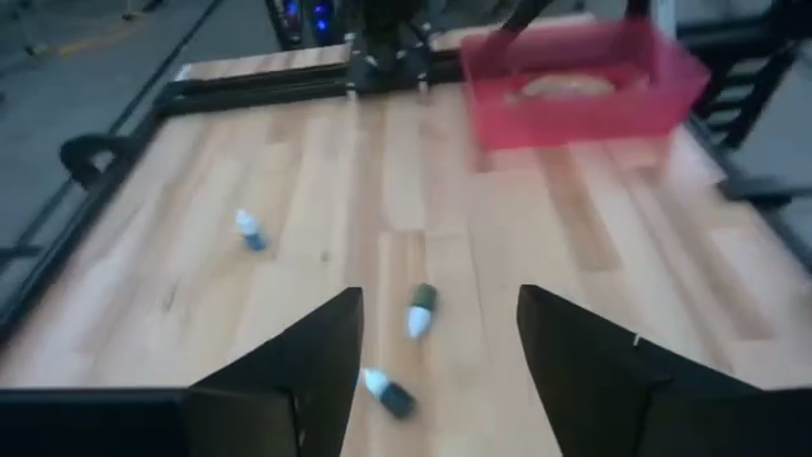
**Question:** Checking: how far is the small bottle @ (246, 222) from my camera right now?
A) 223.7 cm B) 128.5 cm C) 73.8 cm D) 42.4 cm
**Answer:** D

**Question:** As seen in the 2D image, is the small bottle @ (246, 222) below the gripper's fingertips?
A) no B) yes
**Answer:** A

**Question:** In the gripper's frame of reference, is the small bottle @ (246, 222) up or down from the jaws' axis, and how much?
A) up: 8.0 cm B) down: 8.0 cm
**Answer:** B

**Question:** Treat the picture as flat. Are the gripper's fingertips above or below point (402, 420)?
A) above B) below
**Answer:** A

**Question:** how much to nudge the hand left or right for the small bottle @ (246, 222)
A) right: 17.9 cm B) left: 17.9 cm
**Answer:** B

